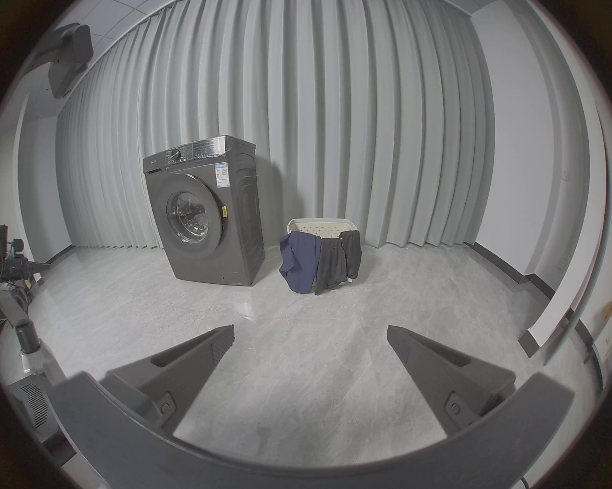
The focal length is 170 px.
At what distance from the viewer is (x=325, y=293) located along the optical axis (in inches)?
37.03

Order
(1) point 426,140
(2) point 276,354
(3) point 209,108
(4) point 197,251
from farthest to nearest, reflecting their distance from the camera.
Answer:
(1) point 426,140, (3) point 209,108, (4) point 197,251, (2) point 276,354

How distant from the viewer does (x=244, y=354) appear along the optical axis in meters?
0.590

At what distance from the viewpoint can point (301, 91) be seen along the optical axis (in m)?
0.945

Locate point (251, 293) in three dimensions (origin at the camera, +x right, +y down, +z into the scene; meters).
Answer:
(-0.324, 0.288, 0.937)

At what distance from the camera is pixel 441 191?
3.956ft

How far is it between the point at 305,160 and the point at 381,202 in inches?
27.14

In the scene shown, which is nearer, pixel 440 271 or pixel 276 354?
pixel 276 354

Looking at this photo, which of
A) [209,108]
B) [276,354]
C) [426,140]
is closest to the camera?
[276,354]

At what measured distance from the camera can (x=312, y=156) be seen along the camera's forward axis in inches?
43.75

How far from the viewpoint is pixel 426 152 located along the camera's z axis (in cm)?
109.7

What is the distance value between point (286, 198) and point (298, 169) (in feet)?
0.815

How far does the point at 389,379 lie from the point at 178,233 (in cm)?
126.2

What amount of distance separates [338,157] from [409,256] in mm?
1014

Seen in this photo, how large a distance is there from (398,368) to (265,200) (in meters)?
1.335

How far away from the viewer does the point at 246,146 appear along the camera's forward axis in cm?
84.2

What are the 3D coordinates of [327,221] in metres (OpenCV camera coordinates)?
(0.138, -0.153, 1.064)

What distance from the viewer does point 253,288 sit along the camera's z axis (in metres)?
0.979

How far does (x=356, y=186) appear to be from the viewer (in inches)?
48.15

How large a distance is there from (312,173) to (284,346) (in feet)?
3.600

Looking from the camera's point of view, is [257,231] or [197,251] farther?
[257,231]

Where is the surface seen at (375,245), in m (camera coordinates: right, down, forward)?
(0.612, 0.005, 1.422)

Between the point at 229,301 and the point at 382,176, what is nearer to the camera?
the point at 229,301
